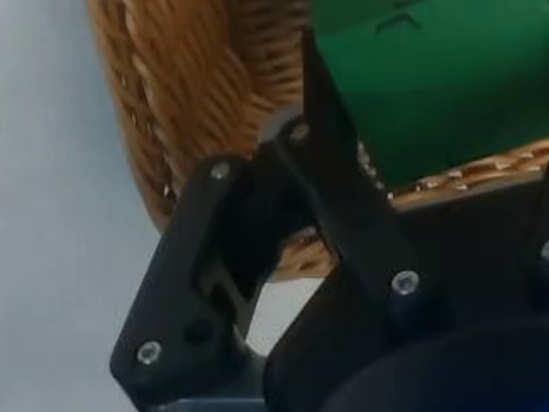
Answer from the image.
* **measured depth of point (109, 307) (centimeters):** 40.8
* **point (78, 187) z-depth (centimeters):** 37.2
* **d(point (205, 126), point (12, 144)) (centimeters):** 8.7
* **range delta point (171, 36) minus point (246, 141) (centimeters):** -4.3
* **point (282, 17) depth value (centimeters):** 32.0
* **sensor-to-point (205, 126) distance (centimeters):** 30.8
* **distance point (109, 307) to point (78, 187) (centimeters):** 5.9
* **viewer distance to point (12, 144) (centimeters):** 36.0
